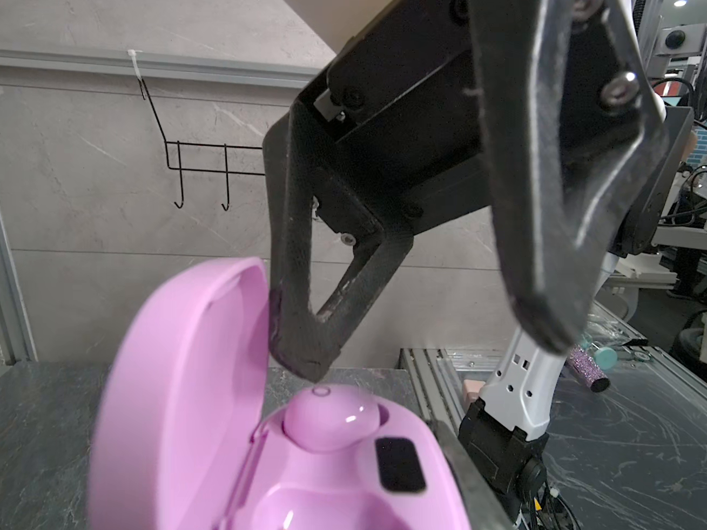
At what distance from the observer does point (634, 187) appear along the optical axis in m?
0.08

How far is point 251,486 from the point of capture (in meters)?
0.06

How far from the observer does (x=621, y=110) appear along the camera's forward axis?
0.08 meters

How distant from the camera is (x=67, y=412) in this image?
1.840 ft

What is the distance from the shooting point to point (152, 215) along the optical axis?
621 millimetres

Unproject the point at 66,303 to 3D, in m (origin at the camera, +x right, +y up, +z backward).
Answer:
(-0.534, -0.065, -0.670)

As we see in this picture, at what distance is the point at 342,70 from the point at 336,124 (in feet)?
0.07

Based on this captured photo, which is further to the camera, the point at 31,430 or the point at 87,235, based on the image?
the point at 87,235

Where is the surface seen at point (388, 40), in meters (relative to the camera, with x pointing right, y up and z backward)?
(0.010, 0.057, -0.095)

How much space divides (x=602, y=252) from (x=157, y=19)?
0.65m

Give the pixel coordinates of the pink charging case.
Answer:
(178,414)

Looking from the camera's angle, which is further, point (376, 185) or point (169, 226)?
point (169, 226)

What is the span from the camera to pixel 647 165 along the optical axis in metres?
0.09

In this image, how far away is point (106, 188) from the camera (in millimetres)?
598

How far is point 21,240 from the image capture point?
61.9 cm

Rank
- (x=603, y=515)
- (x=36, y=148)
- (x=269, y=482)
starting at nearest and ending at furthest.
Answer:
1. (x=269, y=482)
2. (x=603, y=515)
3. (x=36, y=148)

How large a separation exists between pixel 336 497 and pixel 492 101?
67mm

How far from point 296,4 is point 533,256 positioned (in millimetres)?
103
